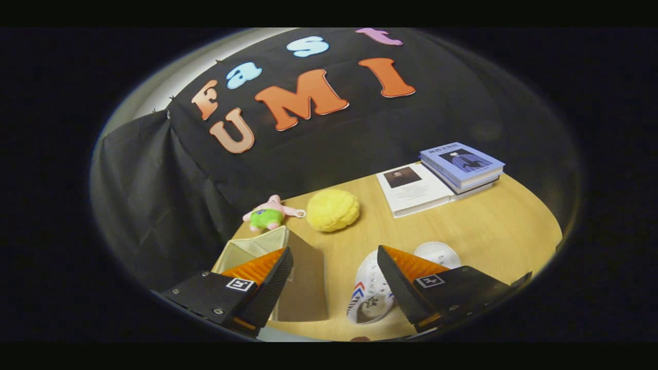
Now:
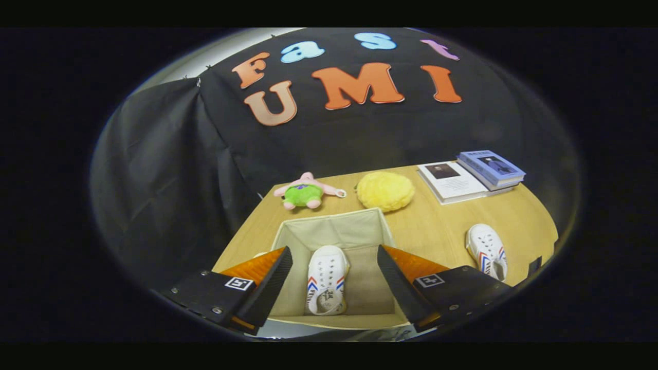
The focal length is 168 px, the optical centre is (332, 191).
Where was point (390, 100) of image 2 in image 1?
[335, 109]
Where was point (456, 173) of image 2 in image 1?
[417, 178]
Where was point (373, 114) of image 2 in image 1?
[324, 126]
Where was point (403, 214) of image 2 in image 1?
[350, 231]
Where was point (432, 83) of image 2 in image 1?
[376, 79]
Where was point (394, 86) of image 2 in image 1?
[335, 92]
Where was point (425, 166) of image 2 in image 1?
[384, 174]
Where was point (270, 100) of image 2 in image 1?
[230, 129]
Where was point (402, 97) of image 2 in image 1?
[346, 103]
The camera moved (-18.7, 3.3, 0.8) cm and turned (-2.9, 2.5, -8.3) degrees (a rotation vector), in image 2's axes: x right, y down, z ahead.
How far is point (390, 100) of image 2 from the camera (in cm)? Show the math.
In image 1: (335, 109)
Lens distortion: too large to triangulate
Depth ≈ 58.5 cm
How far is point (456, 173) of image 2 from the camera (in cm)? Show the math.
In image 1: (417, 178)
Lens distortion: too large to triangulate
Depth ≈ 48.7 cm
